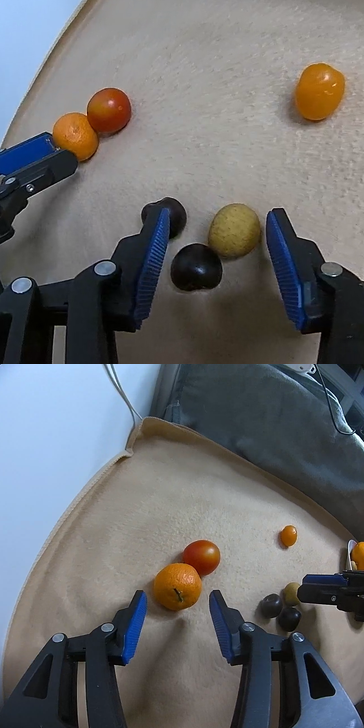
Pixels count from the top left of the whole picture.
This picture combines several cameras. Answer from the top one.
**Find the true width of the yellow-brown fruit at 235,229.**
26 mm

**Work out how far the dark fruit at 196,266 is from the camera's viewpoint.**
124 mm

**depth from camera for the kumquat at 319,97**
118 mm

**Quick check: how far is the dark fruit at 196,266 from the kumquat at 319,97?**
95 mm

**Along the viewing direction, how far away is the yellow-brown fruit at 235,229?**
122 mm

